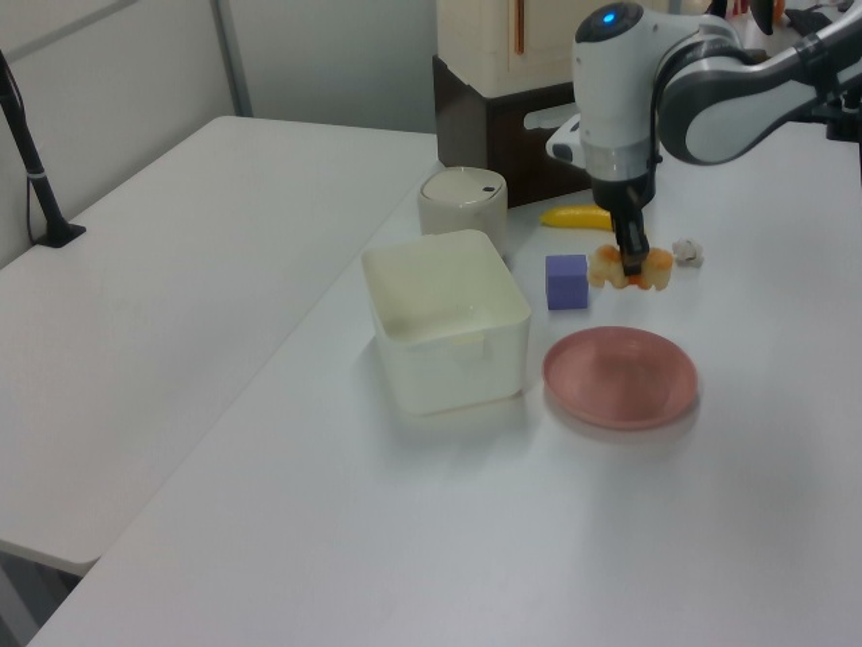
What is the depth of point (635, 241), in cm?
99.2
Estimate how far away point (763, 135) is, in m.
0.803
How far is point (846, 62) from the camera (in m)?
0.754
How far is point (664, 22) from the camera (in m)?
0.839
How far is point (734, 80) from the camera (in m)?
0.773
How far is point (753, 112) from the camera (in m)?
0.777
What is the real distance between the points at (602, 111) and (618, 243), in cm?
21.0
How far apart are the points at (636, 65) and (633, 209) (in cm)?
18.9
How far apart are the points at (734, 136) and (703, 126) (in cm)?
3.3
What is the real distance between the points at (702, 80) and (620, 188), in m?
0.190
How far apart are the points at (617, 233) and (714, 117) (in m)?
0.263
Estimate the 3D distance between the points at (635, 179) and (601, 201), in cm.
4.9
